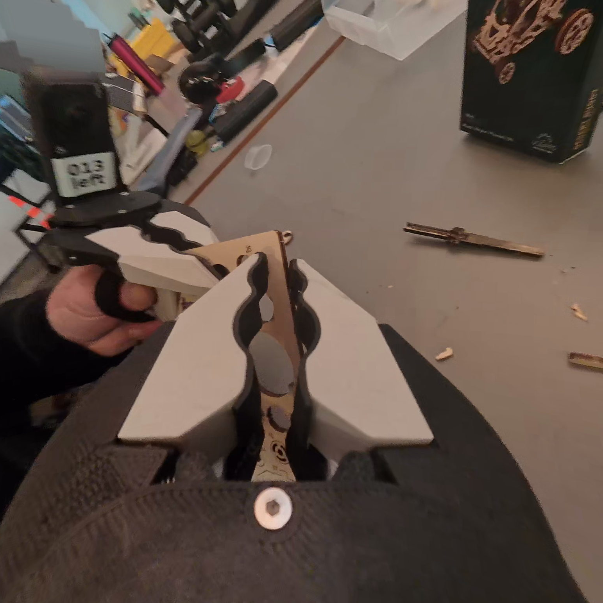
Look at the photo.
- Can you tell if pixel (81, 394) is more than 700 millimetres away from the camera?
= Yes.
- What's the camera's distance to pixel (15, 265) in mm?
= 3638
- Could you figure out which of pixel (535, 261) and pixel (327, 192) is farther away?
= pixel (327, 192)
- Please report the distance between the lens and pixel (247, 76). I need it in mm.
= 684
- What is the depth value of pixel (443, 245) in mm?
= 254
